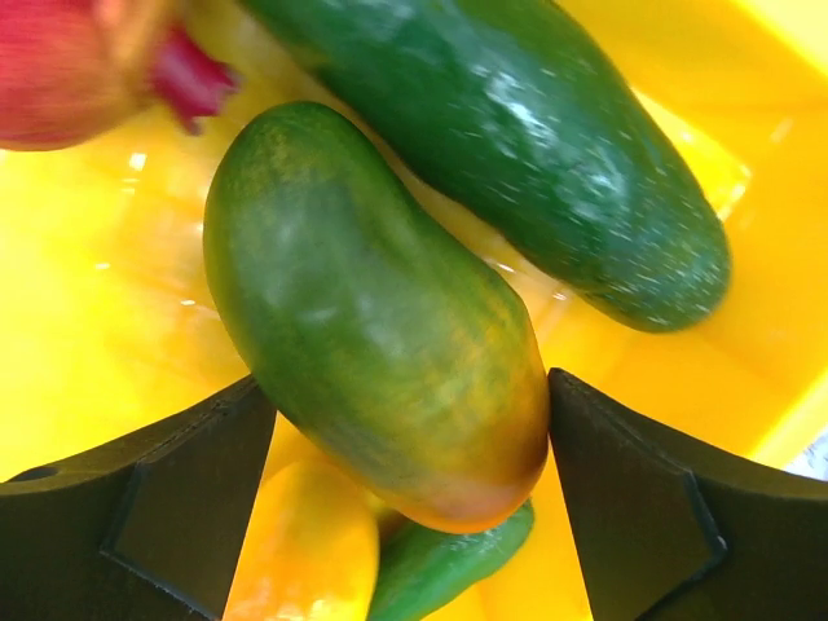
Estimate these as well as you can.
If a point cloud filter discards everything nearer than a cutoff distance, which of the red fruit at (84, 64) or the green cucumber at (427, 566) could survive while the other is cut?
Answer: the green cucumber
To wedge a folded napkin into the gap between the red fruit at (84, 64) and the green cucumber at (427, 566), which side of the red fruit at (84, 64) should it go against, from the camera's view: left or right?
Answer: right
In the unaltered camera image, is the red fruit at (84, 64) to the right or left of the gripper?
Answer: left
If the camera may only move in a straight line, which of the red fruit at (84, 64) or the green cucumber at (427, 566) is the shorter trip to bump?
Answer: the red fruit
